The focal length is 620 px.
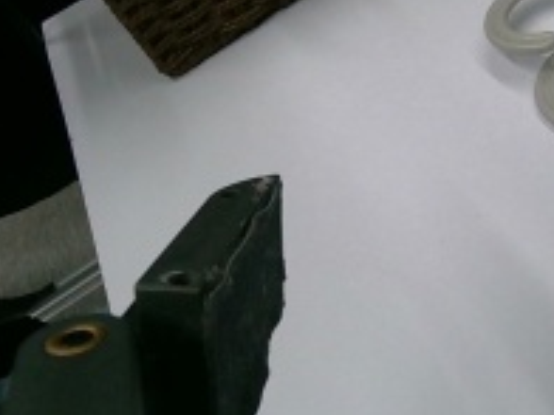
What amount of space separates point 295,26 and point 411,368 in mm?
247

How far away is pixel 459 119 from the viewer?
0.883 feet

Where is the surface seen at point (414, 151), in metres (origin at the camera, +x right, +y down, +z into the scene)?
(0.062, -0.025, 0.271)

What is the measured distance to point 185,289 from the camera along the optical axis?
0.239ft

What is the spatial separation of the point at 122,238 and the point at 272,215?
24.6 centimetres

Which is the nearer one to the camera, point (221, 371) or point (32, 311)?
point (221, 371)

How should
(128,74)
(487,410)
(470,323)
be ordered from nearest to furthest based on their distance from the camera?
1. (487,410)
2. (470,323)
3. (128,74)

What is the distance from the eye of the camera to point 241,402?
0.274ft

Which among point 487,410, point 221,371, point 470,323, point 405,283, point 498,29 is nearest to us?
point 221,371

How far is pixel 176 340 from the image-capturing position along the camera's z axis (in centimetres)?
7.4

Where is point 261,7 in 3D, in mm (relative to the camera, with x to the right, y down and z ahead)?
(-9, -129, 396)

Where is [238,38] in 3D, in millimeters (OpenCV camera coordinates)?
(-24, -111, 409)

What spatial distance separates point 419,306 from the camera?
0.730ft

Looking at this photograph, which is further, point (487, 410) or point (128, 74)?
point (128, 74)

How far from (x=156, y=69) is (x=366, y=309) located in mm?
241

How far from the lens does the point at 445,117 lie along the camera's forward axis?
275mm

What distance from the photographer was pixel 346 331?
0.232m

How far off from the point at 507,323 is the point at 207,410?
15.3 centimetres

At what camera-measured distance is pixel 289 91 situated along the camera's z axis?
34.6cm

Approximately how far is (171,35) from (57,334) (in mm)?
341

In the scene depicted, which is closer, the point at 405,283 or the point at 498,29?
the point at 405,283

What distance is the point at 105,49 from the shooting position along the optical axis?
1.591ft

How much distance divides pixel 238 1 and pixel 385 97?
0.454ft
